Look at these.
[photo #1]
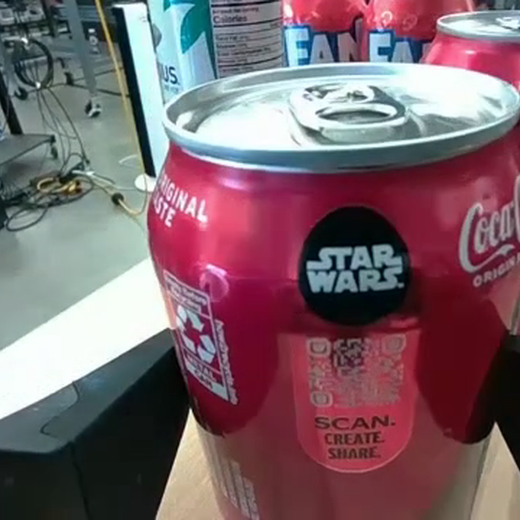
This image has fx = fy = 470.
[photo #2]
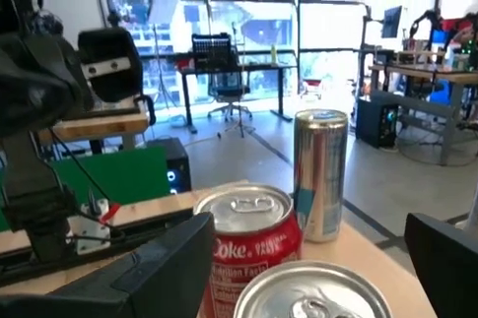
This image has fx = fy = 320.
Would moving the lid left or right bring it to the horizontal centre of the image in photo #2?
Left
